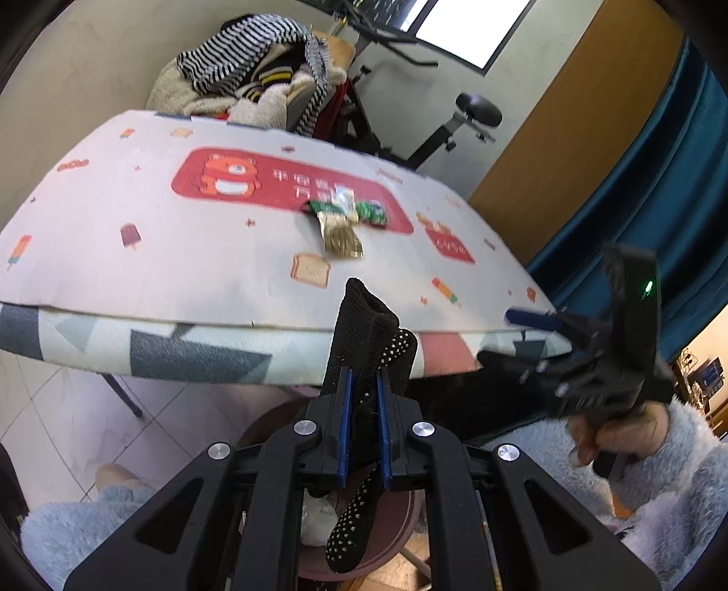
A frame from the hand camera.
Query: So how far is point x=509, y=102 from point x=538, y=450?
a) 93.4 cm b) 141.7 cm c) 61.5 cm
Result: b) 141.7 cm
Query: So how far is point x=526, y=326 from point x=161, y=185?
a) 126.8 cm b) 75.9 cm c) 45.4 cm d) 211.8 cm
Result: c) 45.4 cm
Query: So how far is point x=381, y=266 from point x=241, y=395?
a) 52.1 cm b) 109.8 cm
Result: a) 52.1 cm
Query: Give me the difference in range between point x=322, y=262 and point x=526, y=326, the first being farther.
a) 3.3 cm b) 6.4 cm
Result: b) 6.4 cm
